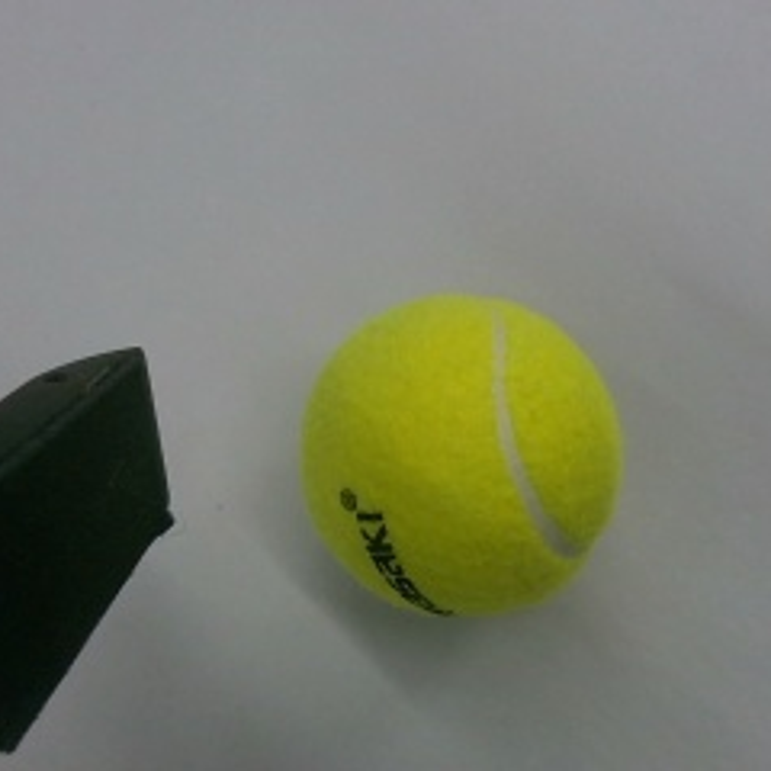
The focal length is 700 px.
| the tennis ball camera distance | 11.9 centimetres. |
| the tennis ball width, estimated | 6.1 centimetres. |
